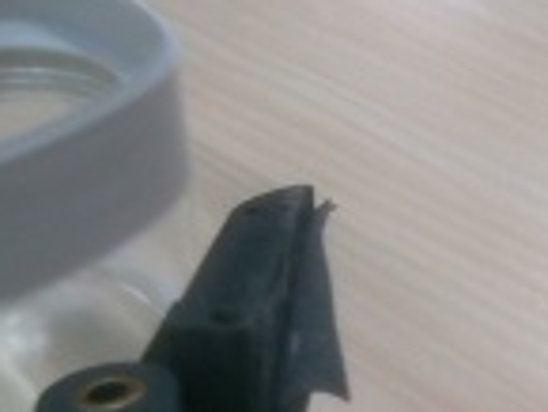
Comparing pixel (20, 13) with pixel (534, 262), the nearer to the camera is pixel (20, 13).
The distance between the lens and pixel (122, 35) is 20.1 centimeters.
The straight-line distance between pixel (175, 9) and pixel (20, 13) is 20.0 centimeters.
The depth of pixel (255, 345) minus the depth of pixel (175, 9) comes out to -33.4 centimeters.
